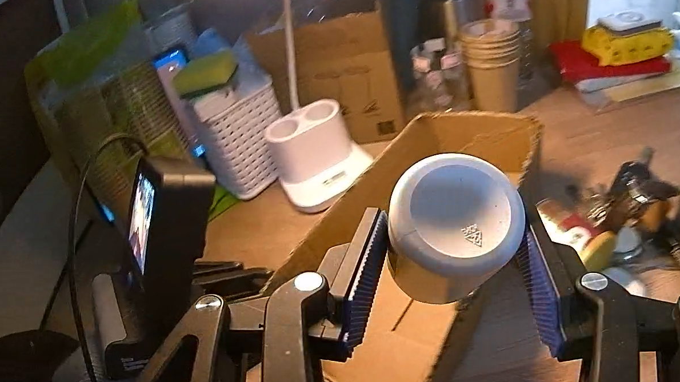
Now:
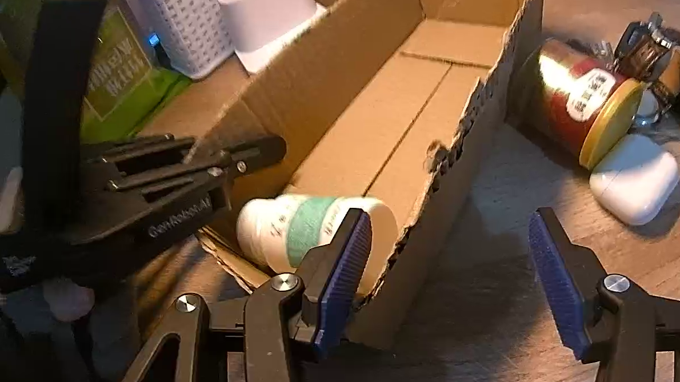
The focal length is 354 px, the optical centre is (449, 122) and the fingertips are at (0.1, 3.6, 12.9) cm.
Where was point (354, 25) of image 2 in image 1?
[386, 180]
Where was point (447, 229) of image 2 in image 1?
[466, 347]
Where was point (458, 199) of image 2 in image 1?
[474, 327]
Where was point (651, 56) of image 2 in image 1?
[633, 205]
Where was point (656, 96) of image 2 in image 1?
[640, 232]
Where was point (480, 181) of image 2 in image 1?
[492, 310]
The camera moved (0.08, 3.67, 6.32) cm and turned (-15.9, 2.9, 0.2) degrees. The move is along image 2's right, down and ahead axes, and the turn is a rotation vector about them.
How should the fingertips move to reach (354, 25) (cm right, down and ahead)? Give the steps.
Same point in image 1: (386, 180)
Lens distortion: too large to triangulate
Depth by eye ≈ 23.7 cm
Right of the camera ≈ -6.8 cm
Down from the camera ≈ -6.8 cm
From the fingertips = (right, down, depth) - fingertips = (-6.8, -6.8, 23.7) - (0.1, 3.6, 12.9) = (-6.9, -10.4, 10.8) cm
Between the fingers? no
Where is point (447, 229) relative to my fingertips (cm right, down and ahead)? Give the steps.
Same point in image 1: (466, 347)
Lens distortion: too large to triangulate
Depth by eye ≈ 17.2 cm
Right of the camera ≈ -0.1 cm
Down from the camera ≈ 5.4 cm
From the fingertips = (right, down, depth) - fingertips = (-0.1, 5.4, 17.2) - (0.1, 3.6, 12.9) = (-0.2, 1.8, 4.3) cm
Between the fingers? no
